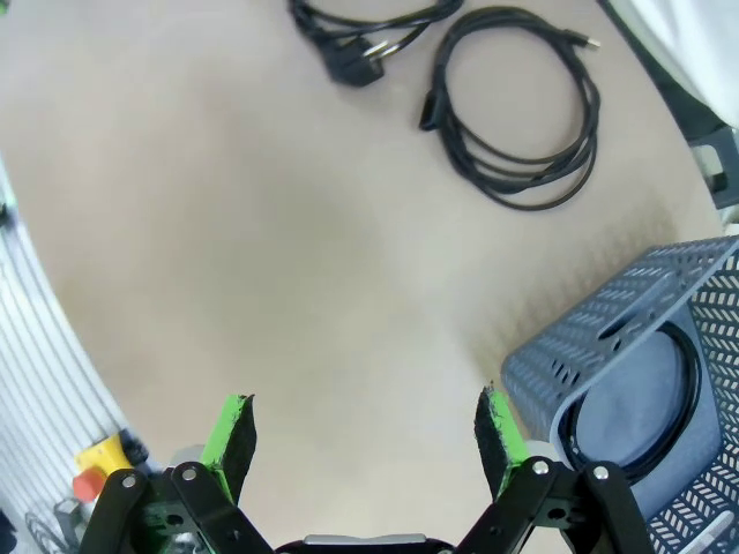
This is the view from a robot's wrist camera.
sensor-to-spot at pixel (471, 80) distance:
310 mm
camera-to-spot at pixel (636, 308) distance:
241 mm
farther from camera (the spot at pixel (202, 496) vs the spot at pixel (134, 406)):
the spot at pixel (134, 406)
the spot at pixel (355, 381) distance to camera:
327 mm
